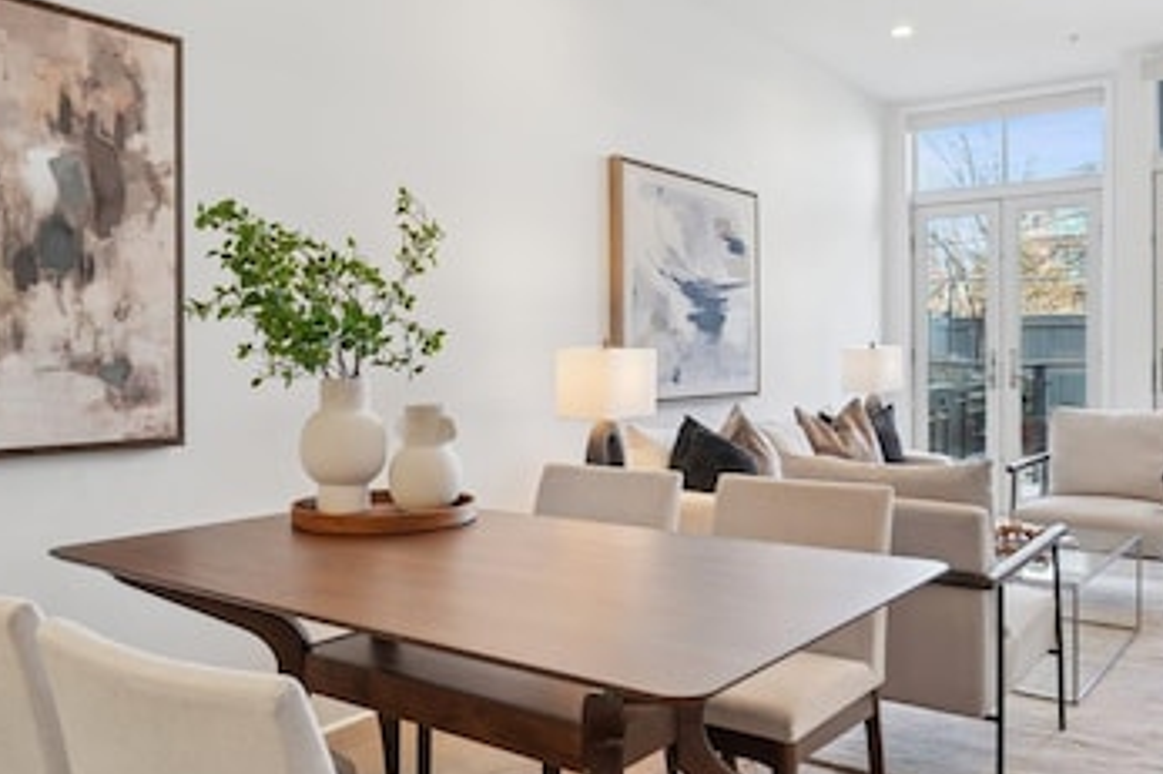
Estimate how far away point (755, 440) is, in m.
4.453
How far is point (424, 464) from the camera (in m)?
2.336
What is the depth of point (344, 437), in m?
2.293
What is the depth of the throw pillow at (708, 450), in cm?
384.8
